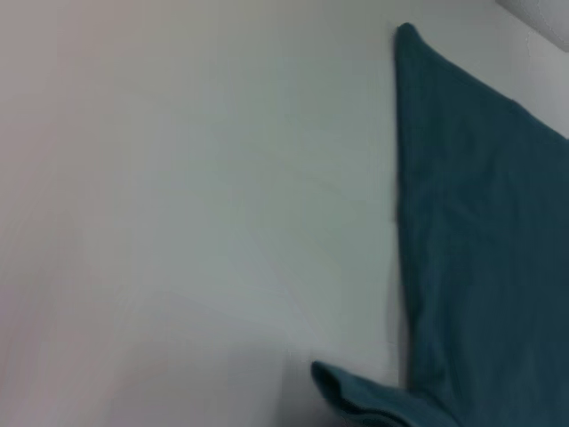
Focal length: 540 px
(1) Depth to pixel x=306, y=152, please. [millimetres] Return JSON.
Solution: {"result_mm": 387}
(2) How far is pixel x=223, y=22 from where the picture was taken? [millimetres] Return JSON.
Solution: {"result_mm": 421}
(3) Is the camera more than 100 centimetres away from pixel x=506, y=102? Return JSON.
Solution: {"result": false}
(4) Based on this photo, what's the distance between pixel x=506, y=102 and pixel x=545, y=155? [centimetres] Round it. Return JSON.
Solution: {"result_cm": 7}
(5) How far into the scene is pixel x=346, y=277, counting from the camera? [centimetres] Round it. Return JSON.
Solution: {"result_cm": 34}
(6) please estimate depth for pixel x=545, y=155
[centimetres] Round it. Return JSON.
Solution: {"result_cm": 58}
